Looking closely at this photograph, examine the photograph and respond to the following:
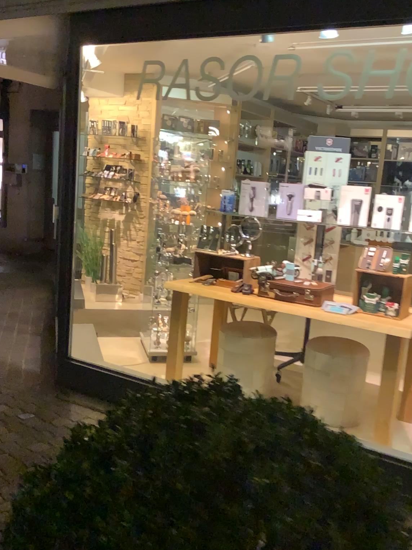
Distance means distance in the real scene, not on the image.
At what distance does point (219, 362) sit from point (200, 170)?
151 centimetres

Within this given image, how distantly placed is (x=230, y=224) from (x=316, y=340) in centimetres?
103

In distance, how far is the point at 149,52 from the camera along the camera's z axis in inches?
131

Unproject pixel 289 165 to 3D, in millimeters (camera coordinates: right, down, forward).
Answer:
(622, -814, 4254)

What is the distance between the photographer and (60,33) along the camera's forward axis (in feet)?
12.0

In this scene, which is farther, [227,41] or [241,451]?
[227,41]

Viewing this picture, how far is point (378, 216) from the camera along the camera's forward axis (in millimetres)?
3627

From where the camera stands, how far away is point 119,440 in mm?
1133

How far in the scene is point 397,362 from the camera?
3.57 m

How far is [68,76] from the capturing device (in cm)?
365

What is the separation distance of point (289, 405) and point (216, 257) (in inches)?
108

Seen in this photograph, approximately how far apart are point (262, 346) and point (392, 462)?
137 cm

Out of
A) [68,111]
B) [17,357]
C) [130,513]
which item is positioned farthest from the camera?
[17,357]

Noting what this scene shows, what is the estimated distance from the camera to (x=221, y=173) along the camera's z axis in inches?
173

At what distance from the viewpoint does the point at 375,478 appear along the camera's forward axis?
1149mm

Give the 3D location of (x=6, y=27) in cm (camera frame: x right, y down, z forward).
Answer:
(-134, -166, 390)

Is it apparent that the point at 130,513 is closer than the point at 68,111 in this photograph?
Yes

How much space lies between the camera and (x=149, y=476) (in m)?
1.03

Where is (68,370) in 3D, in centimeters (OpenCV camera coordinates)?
(-93, 65, 393)

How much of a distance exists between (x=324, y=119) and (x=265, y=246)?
5.11 feet

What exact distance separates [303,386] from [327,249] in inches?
36.5

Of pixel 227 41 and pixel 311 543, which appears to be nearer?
pixel 311 543

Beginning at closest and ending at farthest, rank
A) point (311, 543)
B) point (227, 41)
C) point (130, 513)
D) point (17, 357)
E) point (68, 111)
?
point (130, 513) < point (311, 543) < point (227, 41) < point (68, 111) < point (17, 357)
